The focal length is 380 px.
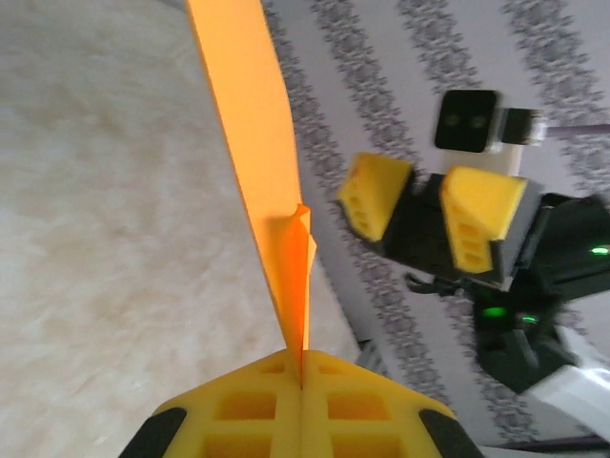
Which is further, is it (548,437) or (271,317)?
(548,437)

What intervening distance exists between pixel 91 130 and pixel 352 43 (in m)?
0.481

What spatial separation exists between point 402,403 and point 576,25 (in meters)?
0.690

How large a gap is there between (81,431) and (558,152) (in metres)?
0.699

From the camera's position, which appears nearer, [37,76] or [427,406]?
[427,406]

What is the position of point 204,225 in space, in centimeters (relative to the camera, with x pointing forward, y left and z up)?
(50.0, 12.6, 0.9)

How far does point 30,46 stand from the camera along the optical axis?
0.378m

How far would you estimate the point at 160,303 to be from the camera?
15.76 inches

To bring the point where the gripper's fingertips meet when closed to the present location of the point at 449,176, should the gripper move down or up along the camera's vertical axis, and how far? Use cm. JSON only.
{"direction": "up", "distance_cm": 6.0}

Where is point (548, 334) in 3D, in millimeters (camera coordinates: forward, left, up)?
(313, -211, -86)

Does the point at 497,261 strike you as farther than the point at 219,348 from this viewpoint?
No

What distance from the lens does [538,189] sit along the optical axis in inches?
7.73

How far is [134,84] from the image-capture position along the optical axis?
48.2 cm

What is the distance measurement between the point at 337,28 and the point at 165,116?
37.3cm

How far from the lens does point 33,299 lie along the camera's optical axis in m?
0.301

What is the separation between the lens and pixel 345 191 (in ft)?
0.727

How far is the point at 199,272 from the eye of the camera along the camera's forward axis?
0.463 meters

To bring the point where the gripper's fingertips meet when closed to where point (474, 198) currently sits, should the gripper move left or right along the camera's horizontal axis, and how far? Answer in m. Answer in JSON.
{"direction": "right", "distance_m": 0.081}

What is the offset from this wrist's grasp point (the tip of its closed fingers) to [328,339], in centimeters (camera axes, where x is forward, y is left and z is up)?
(56.5, -5.1, -15.3)

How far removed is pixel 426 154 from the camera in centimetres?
66.4

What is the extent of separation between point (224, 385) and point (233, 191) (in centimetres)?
52.3

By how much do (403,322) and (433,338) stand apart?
6.3cm

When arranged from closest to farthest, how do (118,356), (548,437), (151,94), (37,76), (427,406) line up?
(427,406) → (118,356) → (37,76) → (151,94) → (548,437)

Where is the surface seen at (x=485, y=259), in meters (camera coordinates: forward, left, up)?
(0.190, -0.095, -0.014)

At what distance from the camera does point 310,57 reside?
2.339ft

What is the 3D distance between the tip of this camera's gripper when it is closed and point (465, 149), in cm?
21.4

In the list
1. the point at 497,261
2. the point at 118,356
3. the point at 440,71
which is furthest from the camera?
the point at 440,71
